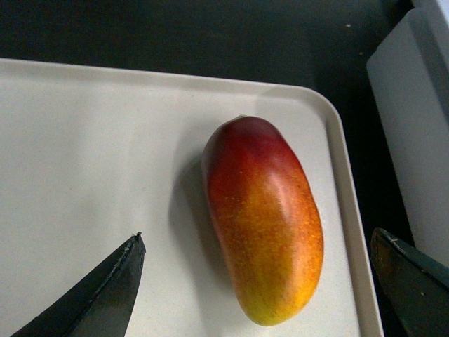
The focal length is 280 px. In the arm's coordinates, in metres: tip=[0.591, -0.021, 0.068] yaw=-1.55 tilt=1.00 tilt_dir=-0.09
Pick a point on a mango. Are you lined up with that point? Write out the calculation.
Mango: at (264, 217)
Spot straight below the gripper: (236, 259)
Error right in the picture ≈ 0.011 m
Error up in the picture ≈ 0.017 m
Picture right, in the arm's axes = (cos(yaw), sin(yaw)) = (cos(-1.55), sin(-1.55)) = (0.021, -1.000)
Picture up, in the arm's axes = (-sin(yaw), cos(yaw)) = (1.000, 0.021)
Move = error right * picture right + error up * picture up = 0.011 * (0.021, -1.000) + 0.017 * (1.000, 0.021) = (0.017, -0.011) m
Target = tip + move = (0.591, -0.021) + (0.017, -0.011) = (0.608, -0.032) m
Length of the move = sqrt(0.017^2 + (-0.011)^2) = 0.02025 m
Lined up (within 0.02 m)? 0.02025 >= 0.02, so no
